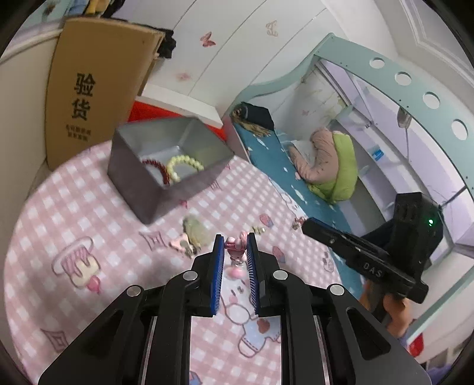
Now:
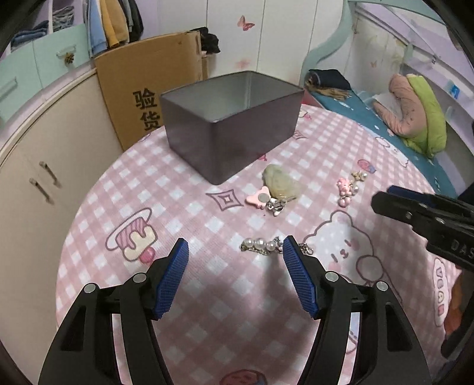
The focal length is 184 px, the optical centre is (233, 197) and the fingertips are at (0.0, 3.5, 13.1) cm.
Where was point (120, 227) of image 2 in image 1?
[63, 252]
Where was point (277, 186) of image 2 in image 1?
[194, 235]
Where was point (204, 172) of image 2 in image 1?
[137, 210]
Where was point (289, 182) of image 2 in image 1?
[203, 232]
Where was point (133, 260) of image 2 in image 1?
[82, 287]
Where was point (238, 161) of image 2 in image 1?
[164, 205]
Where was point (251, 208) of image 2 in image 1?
[173, 251]
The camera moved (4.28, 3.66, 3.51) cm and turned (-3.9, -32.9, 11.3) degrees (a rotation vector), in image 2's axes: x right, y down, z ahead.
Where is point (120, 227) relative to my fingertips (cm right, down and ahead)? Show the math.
Match in image 1: (63, 252)
Lens distortion: too large to triangulate
Depth by eye ≈ 14.4 cm
Right of the camera ≈ -10.5 cm
Down from the camera ≈ 2.7 cm
From the fingertips = (right, down, depth) − fingertips = (-10.5, 2.7, 14.4) − (0.0, 3.5, 13.1) = (-10.5, -0.8, 1.3) cm
Between the fingers? no
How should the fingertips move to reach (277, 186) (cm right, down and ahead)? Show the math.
Match in image 1: (194, 235)
Lens distortion: too large to triangulate
Depth by eye ≈ 16.6 cm
Right of the camera = (x − centre x) × depth / focal length = (277 − 233) × 16.6 / 184 = 4.0 cm
Down from the camera = (y − centre y) × depth / focal length = (186 − 197) × 16.6 / 184 = -1.0 cm
From the fingertips = (right, down, depth) − fingertips = (4.0, -1.0, 16.6) − (0.0, 3.5, 13.1) = (4.0, -4.5, 3.5) cm
Between the fingers? no
